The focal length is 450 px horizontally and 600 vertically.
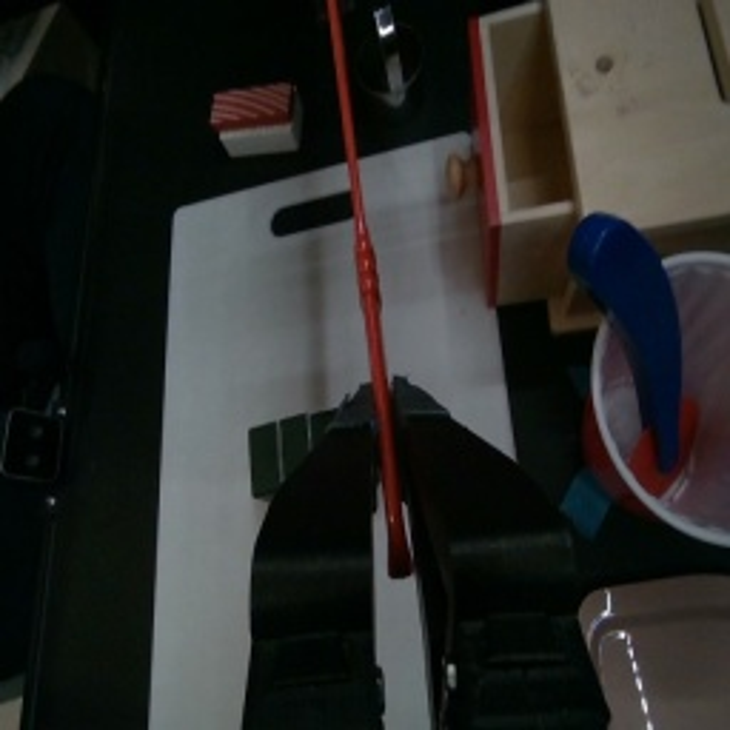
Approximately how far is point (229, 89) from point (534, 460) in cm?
30.6

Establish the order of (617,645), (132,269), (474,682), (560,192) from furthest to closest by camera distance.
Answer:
1. (132,269)
2. (560,192)
3. (617,645)
4. (474,682)

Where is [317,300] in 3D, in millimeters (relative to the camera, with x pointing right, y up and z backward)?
(-34, 33, -304)

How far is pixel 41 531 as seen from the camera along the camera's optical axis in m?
0.324

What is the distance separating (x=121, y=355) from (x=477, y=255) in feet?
0.861

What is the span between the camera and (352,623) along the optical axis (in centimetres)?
7.1

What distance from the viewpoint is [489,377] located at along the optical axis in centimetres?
27.4

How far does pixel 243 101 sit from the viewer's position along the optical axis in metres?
0.321

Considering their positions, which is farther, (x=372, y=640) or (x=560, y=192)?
(x=560, y=192)

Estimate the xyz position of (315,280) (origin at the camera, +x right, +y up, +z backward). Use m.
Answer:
(-0.036, 0.044, -0.307)

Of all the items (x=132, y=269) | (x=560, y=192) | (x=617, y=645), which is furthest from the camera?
(x=132, y=269)

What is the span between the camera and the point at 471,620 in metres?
0.071

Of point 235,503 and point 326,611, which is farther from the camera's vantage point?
point 235,503

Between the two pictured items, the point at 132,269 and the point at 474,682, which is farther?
the point at 132,269

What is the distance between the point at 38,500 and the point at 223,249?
0.196 metres

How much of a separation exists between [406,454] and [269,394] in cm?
20.4

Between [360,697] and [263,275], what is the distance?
274 millimetres

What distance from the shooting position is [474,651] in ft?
0.227

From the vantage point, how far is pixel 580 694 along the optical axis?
2.52 inches

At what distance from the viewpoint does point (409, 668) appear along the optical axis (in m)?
0.258

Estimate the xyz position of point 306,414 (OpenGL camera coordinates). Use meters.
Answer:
(-0.038, -0.022, -0.274)

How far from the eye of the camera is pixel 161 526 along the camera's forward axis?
302mm

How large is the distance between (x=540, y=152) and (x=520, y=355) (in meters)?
0.101
